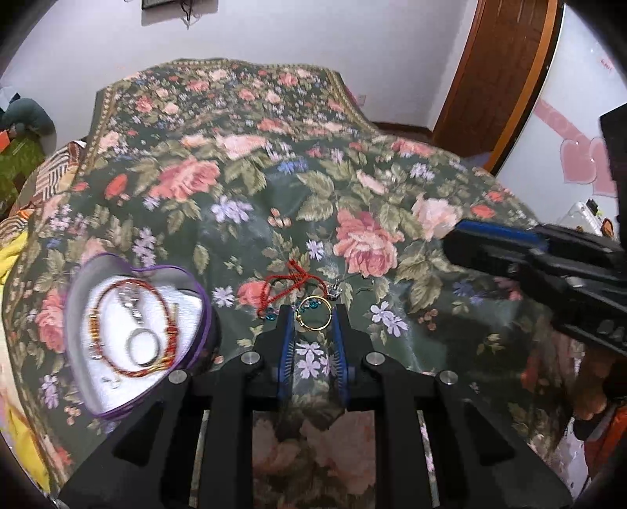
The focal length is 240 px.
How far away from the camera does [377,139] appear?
319 millimetres

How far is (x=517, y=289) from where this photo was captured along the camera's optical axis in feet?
0.399

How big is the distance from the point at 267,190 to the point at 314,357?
0.127 metres

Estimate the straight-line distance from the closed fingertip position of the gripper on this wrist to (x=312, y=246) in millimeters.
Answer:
61

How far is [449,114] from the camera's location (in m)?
1.616

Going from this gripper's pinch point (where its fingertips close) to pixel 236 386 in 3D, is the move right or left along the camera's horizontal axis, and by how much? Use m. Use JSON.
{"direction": "left", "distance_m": 0.024}

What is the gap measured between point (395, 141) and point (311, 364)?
27.8cm

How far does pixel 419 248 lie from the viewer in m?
0.174

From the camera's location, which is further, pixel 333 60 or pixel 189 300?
pixel 333 60

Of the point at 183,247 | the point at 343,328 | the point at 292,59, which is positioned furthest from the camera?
the point at 292,59

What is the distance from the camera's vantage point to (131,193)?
16.0 cm

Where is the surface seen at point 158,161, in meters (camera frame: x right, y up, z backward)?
(-0.149, 0.087, -0.183)

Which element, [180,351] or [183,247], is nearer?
[180,351]

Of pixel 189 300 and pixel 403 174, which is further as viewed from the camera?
pixel 403 174

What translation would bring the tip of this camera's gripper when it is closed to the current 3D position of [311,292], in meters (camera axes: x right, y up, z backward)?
(-0.002, 0.008, -0.031)

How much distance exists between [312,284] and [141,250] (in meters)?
0.132

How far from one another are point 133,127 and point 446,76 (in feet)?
7.558

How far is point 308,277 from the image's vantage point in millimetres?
161

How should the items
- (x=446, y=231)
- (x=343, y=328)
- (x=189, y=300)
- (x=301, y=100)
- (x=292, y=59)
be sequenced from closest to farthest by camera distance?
1. (x=343, y=328)
2. (x=189, y=300)
3. (x=446, y=231)
4. (x=301, y=100)
5. (x=292, y=59)

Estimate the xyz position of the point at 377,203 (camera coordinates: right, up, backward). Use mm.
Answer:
(53, 41, -194)

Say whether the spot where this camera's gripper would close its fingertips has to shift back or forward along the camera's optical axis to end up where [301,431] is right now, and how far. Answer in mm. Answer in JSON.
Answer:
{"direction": "back", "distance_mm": 27}

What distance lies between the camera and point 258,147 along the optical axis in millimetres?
216

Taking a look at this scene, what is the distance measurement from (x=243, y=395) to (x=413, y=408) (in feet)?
0.165

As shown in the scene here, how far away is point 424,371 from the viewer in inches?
5.34

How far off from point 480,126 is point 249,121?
1.921 meters

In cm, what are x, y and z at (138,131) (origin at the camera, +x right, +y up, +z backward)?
(-36.2, 24.9, -34.7)

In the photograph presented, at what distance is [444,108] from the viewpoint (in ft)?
5.340
